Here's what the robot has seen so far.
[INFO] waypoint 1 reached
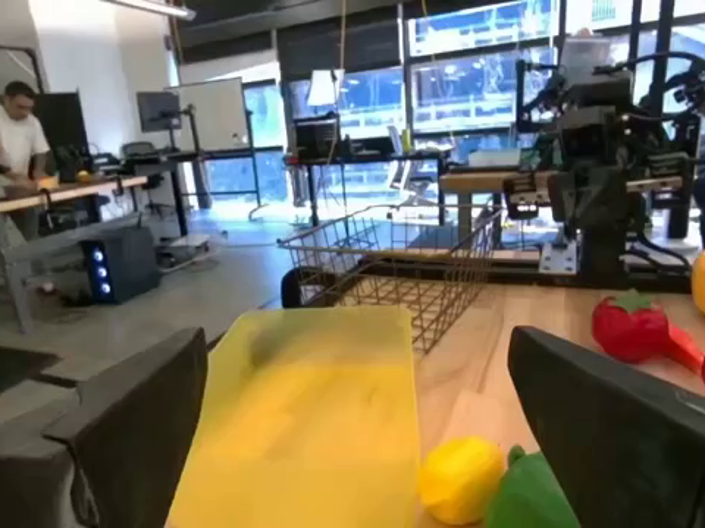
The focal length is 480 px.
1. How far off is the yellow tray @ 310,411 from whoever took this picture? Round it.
0.5 m
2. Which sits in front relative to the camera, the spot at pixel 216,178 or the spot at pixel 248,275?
The spot at pixel 248,275
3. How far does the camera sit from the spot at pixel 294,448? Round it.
0.4 m
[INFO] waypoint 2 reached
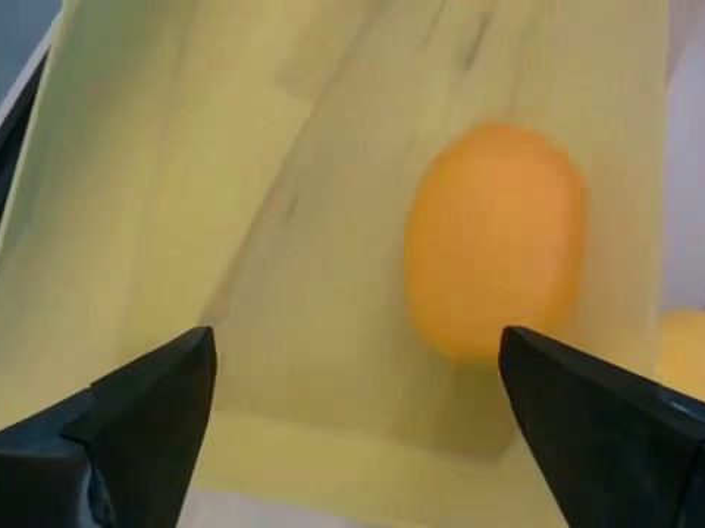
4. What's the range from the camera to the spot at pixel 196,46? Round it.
0.2 m
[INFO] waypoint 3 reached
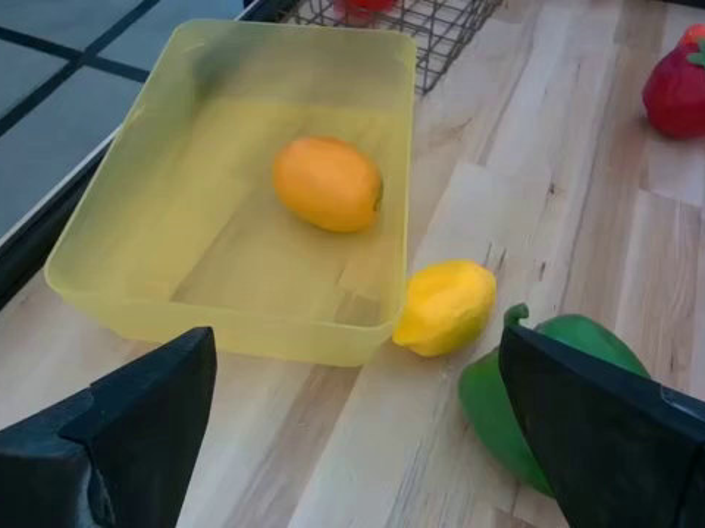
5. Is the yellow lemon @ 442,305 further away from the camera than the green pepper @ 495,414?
Yep
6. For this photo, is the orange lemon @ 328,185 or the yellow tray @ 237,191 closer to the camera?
The orange lemon
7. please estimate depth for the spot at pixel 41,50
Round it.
1.9 m
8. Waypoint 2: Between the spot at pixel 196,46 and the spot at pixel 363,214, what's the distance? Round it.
0.1 m
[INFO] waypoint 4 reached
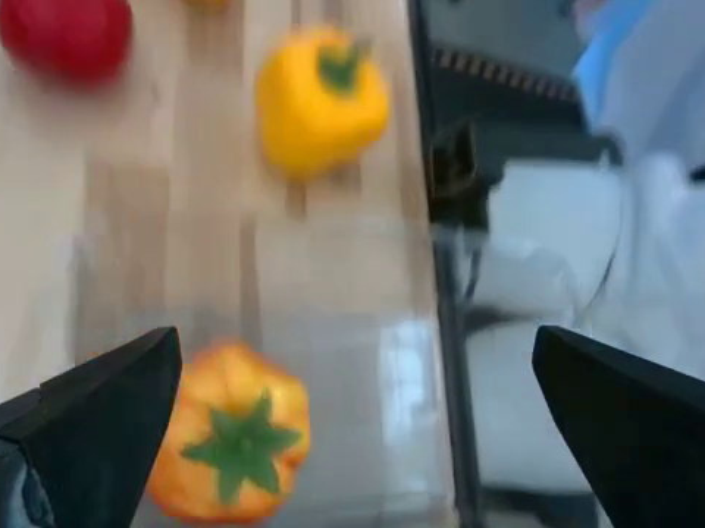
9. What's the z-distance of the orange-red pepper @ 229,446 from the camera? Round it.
0.2 m
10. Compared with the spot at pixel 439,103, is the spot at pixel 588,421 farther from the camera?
Nope
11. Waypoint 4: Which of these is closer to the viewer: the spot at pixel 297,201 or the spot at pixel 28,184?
The spot at pixel 28,184
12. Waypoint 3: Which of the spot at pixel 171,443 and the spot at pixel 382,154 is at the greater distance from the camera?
The spot at pixel 382,154
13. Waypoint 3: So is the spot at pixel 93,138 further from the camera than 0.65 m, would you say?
Yep
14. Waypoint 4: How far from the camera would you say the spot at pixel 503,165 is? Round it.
0.3 m
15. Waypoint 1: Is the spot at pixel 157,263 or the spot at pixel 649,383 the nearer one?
The spot at pixel 649,383
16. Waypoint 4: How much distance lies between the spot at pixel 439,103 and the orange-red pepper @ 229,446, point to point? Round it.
0.3 m
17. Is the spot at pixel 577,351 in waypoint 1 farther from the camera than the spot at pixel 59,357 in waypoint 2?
Nope
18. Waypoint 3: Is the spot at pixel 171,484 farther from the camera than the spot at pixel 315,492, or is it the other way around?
The spot at pixel 315,492
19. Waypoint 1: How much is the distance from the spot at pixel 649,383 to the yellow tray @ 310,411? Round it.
0.4 m
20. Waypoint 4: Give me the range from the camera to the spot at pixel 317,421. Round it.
0.3 m
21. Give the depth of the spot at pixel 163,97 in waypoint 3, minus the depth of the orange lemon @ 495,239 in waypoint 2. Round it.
0.2 m
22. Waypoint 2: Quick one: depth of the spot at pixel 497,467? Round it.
0.2 m
